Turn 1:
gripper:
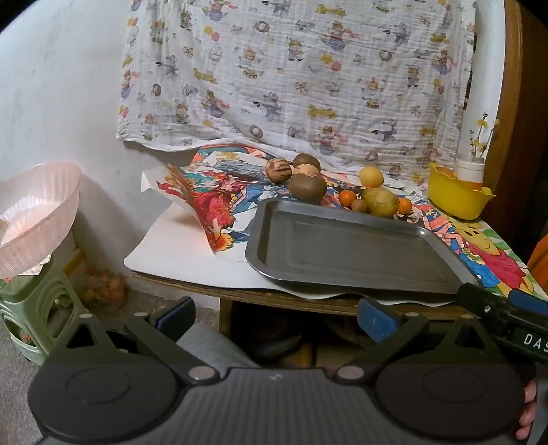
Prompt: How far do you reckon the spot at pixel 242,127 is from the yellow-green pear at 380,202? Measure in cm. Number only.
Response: 39.3

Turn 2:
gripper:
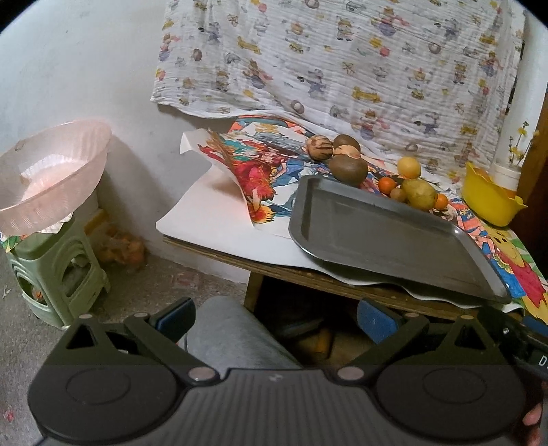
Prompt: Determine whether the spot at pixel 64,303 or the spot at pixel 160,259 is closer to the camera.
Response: spot at pixel 64,303

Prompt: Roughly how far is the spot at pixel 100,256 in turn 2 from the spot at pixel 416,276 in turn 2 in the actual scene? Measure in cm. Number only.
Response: 107.1

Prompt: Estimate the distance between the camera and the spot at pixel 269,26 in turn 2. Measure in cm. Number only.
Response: 45.7

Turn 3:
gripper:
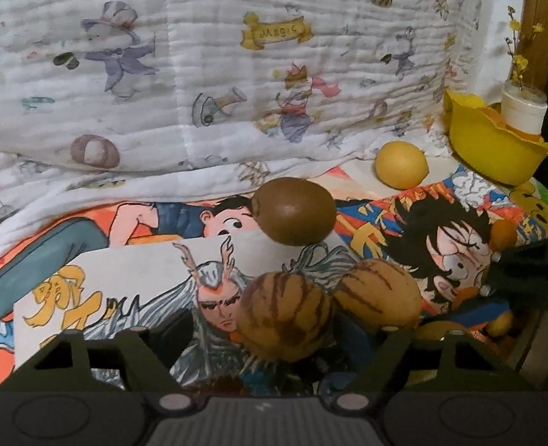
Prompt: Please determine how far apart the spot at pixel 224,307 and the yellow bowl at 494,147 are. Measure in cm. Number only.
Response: 43.2

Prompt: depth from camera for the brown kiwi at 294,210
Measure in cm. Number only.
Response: 21.5

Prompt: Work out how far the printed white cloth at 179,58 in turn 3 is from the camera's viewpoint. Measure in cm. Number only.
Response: 18.7

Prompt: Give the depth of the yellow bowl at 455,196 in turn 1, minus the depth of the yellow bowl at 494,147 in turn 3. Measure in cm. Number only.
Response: 15.0

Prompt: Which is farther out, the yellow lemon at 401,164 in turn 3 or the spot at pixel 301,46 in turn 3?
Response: yellow lemon at 401,164 in turn 3

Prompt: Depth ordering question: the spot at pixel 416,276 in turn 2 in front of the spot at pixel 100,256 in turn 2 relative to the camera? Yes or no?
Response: yes

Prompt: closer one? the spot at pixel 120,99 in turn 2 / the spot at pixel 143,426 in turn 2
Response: spot at pixel 143,426 in turn 2

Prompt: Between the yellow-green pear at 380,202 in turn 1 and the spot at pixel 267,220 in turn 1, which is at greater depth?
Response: yellow-green pear at 380,202 in turn 1

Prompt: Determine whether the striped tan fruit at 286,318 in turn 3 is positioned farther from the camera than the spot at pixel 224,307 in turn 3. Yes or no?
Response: no

